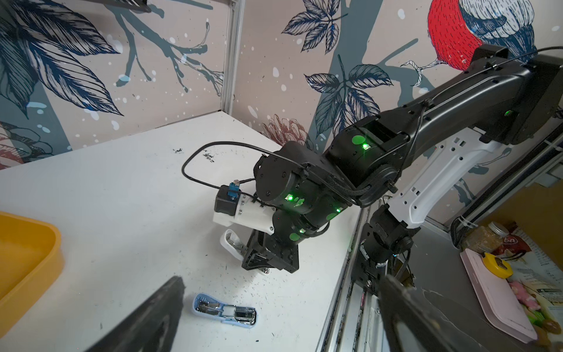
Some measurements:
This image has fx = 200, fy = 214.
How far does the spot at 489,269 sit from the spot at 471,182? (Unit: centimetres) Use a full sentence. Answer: The estimated distance from the spot at 489,269 to the spot at 471,182 is 23.1 centimeters.
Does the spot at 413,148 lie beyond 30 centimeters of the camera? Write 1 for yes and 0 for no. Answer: 0
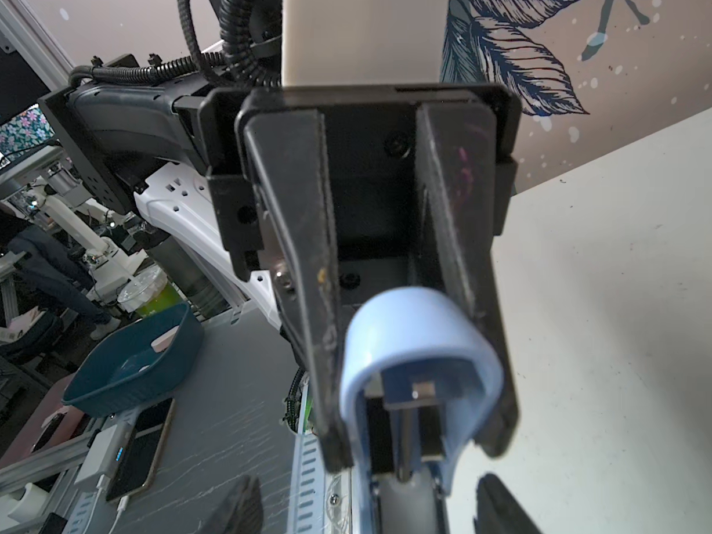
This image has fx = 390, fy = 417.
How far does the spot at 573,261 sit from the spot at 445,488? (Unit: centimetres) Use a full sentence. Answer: The estimated distance from the spot at 573,261 to the spot at 445,488 is 45.9 centimeters.
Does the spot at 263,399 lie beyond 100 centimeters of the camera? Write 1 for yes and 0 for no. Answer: 0
